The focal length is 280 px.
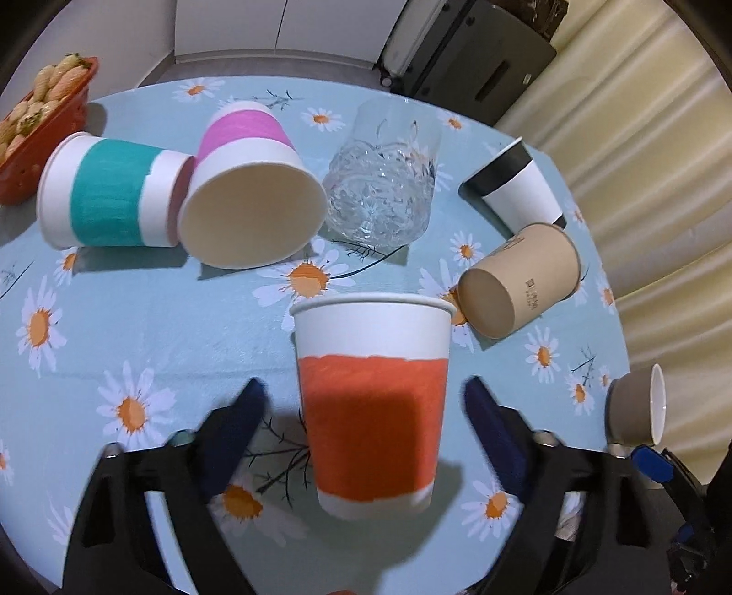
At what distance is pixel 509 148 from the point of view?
0.189 m

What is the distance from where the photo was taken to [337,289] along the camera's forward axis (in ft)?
0.561

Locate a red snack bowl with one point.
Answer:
[44, 127]

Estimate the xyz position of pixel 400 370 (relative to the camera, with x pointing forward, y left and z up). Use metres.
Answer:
(0.097, -0.011, -0.022)

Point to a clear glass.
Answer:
(384, 183)

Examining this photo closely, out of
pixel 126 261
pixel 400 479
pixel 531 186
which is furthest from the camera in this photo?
pixel 531 186

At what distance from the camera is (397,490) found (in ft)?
0.299

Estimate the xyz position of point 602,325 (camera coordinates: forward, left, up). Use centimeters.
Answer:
(27.6, -30.9, -2.6)

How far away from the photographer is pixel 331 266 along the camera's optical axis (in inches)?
6.87

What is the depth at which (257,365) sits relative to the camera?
14.1 centimetres

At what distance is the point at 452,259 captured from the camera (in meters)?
0.211

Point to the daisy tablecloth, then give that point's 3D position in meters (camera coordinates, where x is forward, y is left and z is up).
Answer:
(151, 321), at (0.126, 0.122, -0.008)

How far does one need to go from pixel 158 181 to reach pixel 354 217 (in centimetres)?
11.4

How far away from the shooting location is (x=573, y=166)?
0.689m

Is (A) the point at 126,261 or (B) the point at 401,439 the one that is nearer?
(B) the point at 401,439

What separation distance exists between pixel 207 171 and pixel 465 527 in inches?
10.02

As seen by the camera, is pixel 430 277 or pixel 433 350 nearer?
pixel 433 350

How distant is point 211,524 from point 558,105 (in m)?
1.227

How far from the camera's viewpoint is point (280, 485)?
123 millimetres

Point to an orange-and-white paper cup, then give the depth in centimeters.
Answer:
[373,403], 9.5 centimeters

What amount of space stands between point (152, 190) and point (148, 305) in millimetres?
67
